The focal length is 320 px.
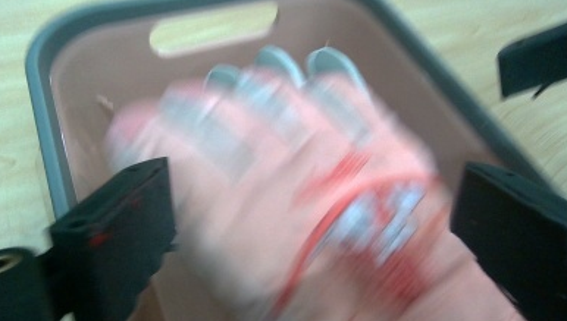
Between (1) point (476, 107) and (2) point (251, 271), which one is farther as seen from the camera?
(1) point (476, 107)

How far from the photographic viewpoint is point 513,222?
0.072m

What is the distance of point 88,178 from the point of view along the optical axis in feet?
0.456

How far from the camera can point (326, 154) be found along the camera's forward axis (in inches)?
5.21

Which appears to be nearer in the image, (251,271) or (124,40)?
(251,271)

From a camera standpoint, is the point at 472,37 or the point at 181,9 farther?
the point at 472,37

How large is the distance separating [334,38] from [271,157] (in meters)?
0.141

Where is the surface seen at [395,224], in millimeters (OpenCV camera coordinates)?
(43, 25, 121)

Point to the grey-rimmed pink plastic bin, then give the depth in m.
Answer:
(41, 120), 0.125 m

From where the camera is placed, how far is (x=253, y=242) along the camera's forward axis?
0.388ft

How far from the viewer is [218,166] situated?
0.428 feet

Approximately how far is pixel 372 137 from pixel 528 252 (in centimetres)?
7.8

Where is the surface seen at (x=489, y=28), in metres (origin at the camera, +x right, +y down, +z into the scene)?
(0.231, -0.148, 0.355)

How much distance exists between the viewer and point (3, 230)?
17.6cm

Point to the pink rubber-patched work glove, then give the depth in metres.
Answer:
(295, 208), 0.122 metres

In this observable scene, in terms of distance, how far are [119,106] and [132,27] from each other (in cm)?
5.2

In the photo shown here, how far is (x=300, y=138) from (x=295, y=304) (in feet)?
0.213

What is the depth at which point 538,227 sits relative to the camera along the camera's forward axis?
0.065m

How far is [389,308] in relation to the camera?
4.50 inches
